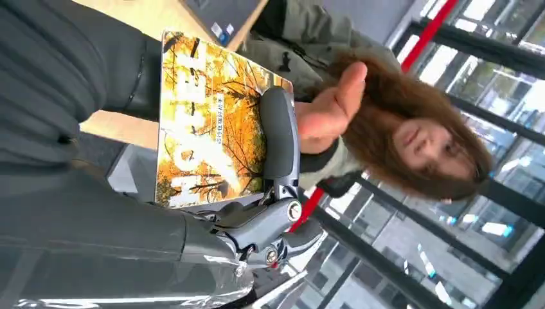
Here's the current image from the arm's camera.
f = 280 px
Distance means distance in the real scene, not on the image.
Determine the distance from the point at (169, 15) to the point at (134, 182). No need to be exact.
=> 131 centimetres
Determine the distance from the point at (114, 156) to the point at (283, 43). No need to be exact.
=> 106 centimetres
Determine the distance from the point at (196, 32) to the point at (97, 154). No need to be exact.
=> 110 centimetres
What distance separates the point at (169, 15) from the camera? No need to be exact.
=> 48 centimetres
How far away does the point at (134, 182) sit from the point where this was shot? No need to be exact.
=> 157 centimetres
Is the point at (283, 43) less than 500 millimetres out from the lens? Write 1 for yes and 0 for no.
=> 0
